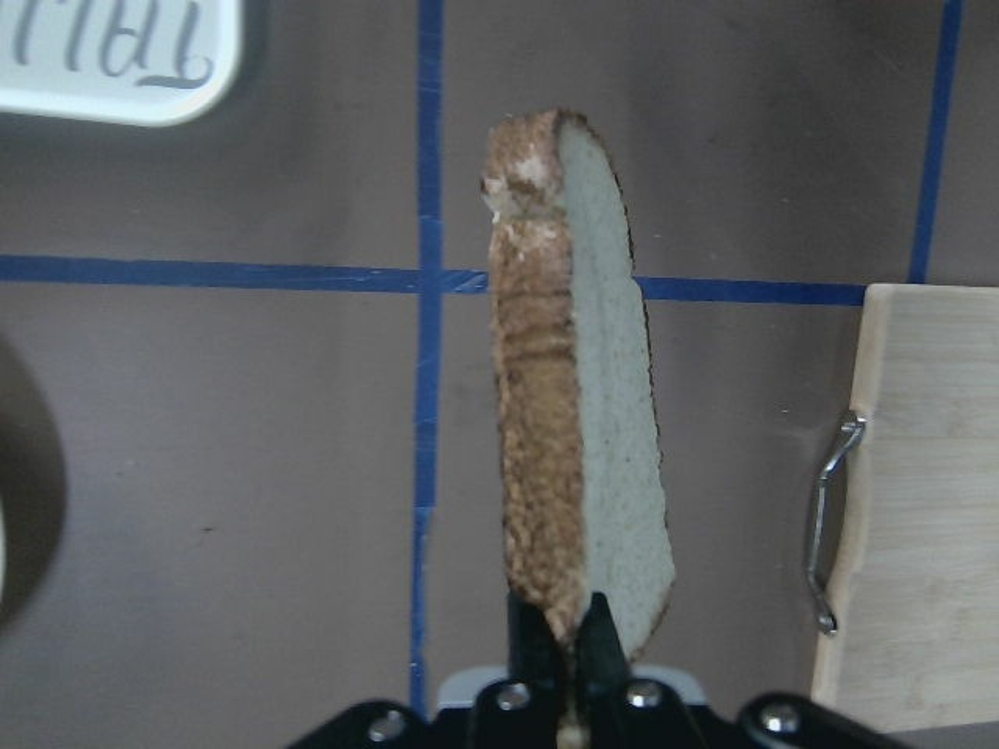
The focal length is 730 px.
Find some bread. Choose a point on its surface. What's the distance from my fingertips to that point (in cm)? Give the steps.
Where the fingertips would meet: at (556, 635), depth ~ 16.0 cm
Bread: at (584, 500), depth ~ 13.5 cm
Forward = object depth - fingertip depth = 13.5 - 16.0 = -2.5 cm
Right of the fingertips ~ 0.3 cm
Down from the fingertips ~ -3.4 cm
Total distance = sqrt(forward**2 + right**2 + down**2) = sqrt((-2.5)**2 + 0.3**2 + (-3.4)**2) = 4.2 cm
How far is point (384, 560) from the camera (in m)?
0.33
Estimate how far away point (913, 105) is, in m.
0.33
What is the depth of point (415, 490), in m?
0.33
